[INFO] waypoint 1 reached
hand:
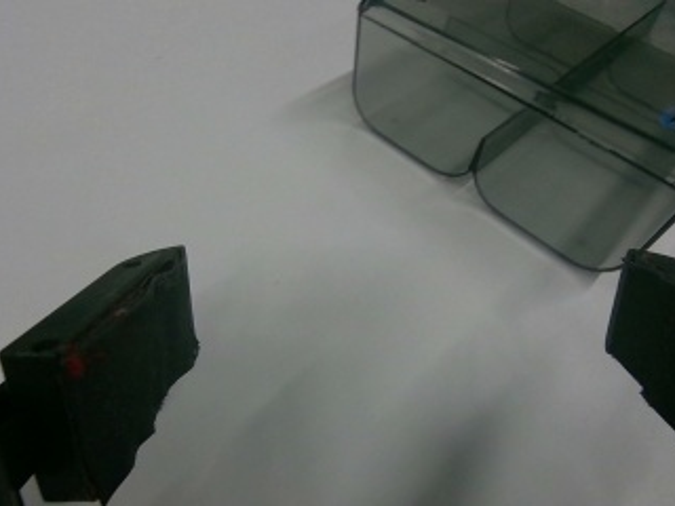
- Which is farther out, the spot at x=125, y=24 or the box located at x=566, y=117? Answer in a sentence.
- Of the spot at x=125, y=24 and the box located at x=566, y=117, the one sitting further away is the spot at x=125, y=24.
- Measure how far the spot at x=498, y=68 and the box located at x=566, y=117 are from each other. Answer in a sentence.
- The vector from the spot at x=498, y=68 to the box located at x=566, y=117 has a length of 0.025 m.
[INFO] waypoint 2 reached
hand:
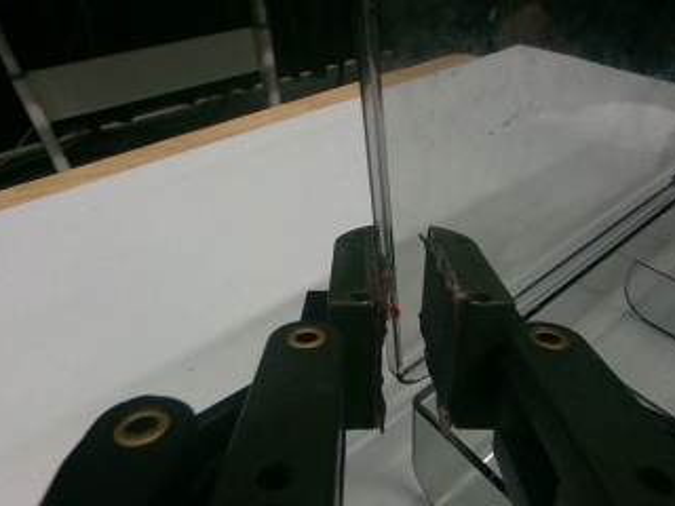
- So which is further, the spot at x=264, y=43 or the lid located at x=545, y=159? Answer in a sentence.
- For the spot at x=264, y=43 versus the lid located at x=545, y=159, the deeper object is the spot at x=264, y=43.
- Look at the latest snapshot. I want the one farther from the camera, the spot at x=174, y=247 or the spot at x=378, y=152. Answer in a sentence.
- Out of the spot at x=174, y=247 and the spot at x=378, y=152, the one further from the camera is the spot at x=174, y=247.
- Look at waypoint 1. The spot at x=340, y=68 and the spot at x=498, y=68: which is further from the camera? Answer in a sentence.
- Out of the spot at x=340, y=68 and the spot at x=498, y=68, the one further from the camera is the spot at x=340, y=68.
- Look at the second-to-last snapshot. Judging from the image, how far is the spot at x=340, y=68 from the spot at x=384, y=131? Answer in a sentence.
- The actual distance between the spot at x=340, y=68 and the spot at x=384, y=131 is close to 0.055 m.
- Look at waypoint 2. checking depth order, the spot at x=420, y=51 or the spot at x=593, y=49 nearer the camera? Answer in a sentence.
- Of the spot at x=593, y=49 and the spot at x=420, y=51, the one nearer the lens is the spot at x=420, y=51.
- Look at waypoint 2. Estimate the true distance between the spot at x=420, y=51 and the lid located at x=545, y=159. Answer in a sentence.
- The distance from the spot at x=420, y=51 to the lid located at x=545, y=159 is 0.057 m.
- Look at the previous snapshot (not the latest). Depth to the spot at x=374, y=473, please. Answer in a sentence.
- The image puts the spot at x=374, y=473 at a depth of 0.113 m.
